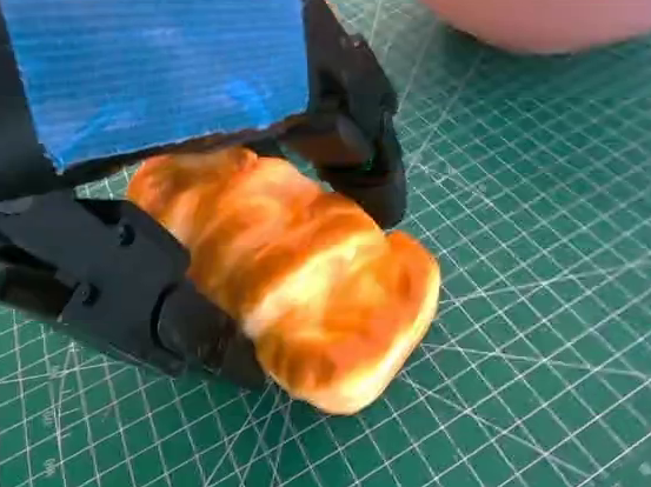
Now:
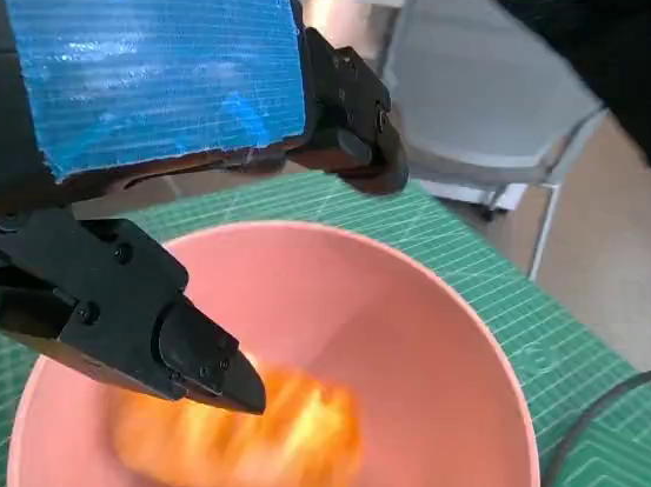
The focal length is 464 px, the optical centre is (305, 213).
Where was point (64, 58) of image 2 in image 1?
moved
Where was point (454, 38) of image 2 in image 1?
out of view
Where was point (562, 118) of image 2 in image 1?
out of view
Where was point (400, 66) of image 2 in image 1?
out of view
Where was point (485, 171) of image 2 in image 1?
out of view
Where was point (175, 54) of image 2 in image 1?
moved
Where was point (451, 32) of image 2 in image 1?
out of view
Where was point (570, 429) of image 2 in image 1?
out of view
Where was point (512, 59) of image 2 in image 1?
out of view
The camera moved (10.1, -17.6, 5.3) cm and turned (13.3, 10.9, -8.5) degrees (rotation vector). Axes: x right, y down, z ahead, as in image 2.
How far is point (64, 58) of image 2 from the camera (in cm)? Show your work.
Same point in image 1: it moved, so can't triangulate
Estimated depth ≈ 5.1 cm
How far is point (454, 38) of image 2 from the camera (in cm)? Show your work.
Same point in image 1: out of view, so can't triangulate
Estimated depth ≈ 85.6 cm
